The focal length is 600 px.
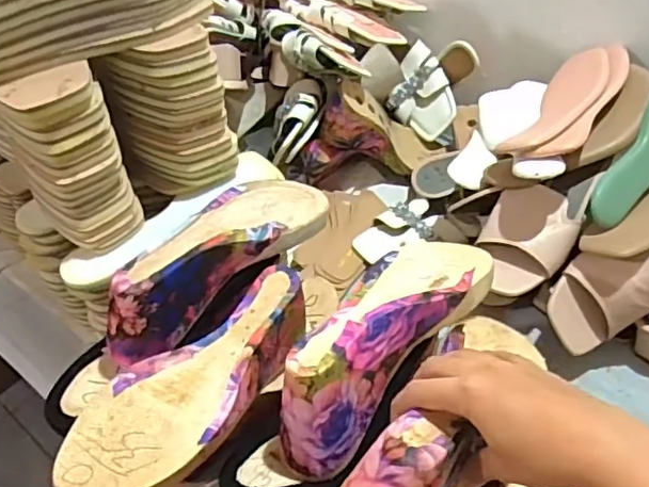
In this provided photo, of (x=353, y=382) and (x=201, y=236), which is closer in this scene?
(x=353, y=382)

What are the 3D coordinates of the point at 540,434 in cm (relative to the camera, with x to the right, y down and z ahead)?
(11.3, 10.0, 30.9)

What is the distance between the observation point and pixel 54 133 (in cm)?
48.8

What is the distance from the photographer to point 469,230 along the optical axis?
2.584 feet

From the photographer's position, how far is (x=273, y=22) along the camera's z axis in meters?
0.862

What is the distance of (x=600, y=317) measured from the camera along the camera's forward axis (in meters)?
0.646

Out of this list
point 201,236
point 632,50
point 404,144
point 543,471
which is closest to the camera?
point 543,471

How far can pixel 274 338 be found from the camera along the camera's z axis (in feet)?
1.529

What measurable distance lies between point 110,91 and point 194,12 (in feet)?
0.372

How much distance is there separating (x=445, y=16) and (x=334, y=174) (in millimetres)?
287

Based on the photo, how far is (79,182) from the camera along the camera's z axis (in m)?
0.521

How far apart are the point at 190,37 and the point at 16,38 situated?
5.74 inches

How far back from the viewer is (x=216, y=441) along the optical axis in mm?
393

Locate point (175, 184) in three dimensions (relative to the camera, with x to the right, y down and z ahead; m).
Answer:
(-0.161, -0.064, 0.649)

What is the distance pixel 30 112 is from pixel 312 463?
1.113 ft

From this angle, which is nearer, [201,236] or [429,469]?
[429,469]

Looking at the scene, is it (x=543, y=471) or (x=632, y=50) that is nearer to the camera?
(x=543, y=471)

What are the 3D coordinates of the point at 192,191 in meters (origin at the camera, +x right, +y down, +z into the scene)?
(-0.141, -0.056, 0.639)

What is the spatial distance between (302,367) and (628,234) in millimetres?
412

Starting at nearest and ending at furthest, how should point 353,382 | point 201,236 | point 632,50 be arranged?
point 353,382
point 201,236
point 632,50

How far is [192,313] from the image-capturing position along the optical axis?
52.1 cm

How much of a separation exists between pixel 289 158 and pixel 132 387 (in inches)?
18.09

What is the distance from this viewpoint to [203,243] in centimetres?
50.3
